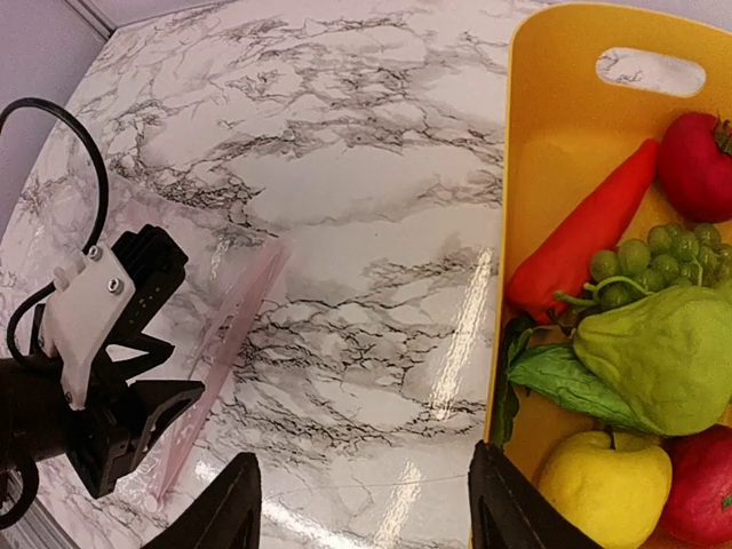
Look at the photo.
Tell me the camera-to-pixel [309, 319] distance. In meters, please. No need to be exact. 0.28 m
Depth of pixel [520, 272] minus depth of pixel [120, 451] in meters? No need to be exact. 0.06 m
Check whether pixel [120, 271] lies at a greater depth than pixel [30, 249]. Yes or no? No
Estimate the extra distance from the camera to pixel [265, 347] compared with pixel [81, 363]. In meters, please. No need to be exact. 0.14 m
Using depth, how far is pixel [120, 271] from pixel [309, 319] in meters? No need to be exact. 0.15 m
